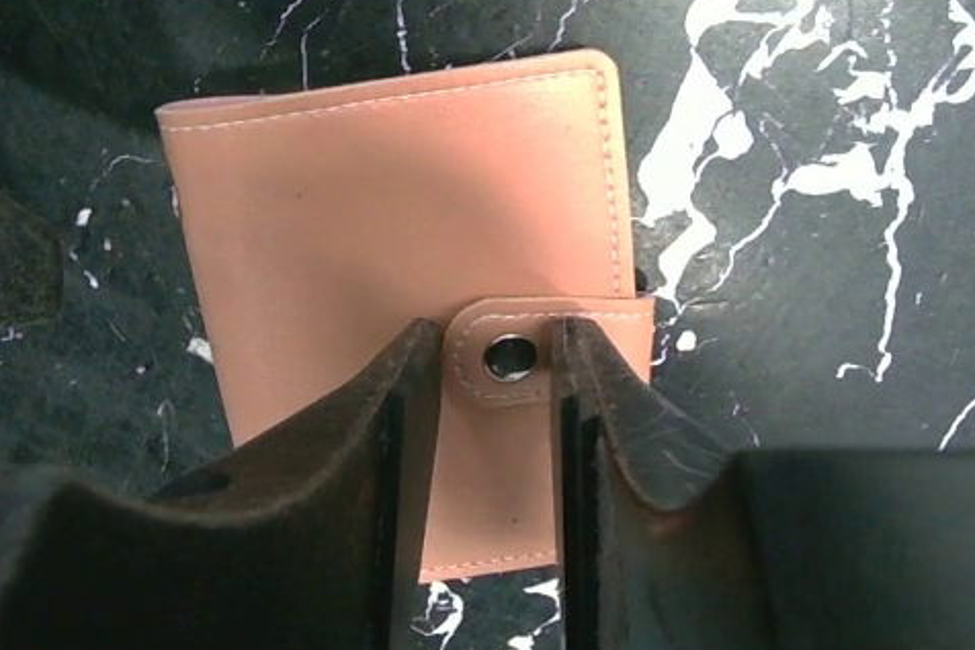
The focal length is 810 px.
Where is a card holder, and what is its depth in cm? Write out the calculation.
Position in the image: (459, 197)
Opposite edges: (213, 356), (634, 291)
Span in the image = sqrt((634 - 213)**2 + (356 - 291)**2) = 426 px
Physical span ~ 7.9 cm
Distance from the camera = focal length * physical span / span in the image = 810 * 7.9 / 426 = 15.0 cm
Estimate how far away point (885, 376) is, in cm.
17.1
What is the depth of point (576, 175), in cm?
14.2
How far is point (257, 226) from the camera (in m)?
0.137
